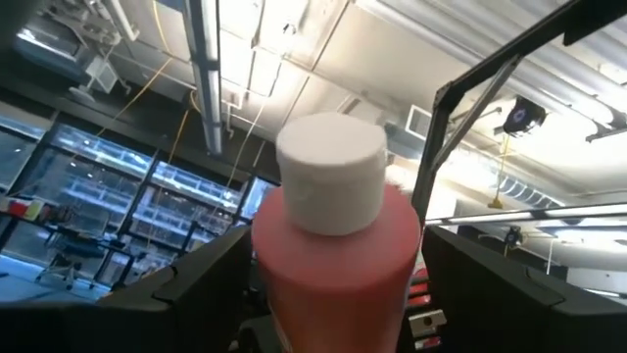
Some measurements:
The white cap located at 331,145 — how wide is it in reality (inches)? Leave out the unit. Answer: 1.0
